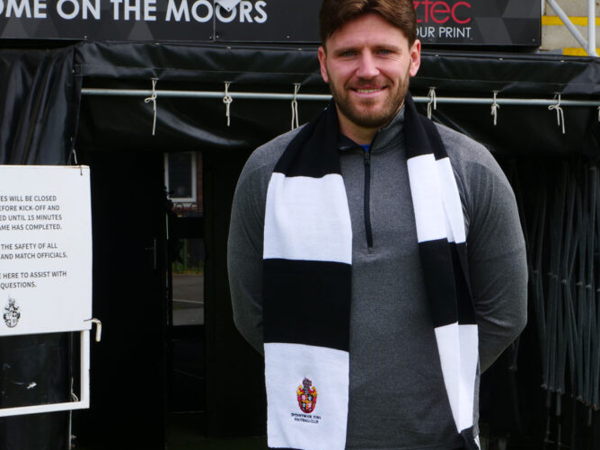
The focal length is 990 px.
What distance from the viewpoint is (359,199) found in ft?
6.55

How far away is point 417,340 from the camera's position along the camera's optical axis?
76.8 inches

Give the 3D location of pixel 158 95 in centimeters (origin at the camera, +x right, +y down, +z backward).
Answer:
(-68, -62, -476)

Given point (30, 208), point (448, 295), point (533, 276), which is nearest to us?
point (448, 295)

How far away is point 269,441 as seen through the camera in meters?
2.06

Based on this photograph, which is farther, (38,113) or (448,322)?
(38,113)

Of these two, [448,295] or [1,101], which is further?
[1,101]

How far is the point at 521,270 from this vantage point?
2.08 metres

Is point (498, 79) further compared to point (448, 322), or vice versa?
point (498, 79)

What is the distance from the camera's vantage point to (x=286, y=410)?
2.04 metres

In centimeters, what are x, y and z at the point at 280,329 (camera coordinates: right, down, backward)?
(-4, 21, -205)

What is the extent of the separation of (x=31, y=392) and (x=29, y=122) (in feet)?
4.00

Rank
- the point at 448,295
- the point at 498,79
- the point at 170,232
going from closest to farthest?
the point at 448,295 → the point at 498,79 → the point at 170,232

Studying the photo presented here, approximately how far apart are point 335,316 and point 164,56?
3.02 meters

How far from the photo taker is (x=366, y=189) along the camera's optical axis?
2006mm

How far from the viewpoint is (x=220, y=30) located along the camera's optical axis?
19.3 ft

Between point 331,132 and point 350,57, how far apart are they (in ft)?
0.57

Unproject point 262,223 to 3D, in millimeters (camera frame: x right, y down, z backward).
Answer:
(-79, -4, -2109)

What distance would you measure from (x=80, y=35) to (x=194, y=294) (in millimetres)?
14014

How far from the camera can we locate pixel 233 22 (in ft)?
19.3

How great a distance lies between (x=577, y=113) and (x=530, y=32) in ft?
3.67

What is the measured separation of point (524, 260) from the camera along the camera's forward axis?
6.83 feet

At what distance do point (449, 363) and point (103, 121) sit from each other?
3.20 meters
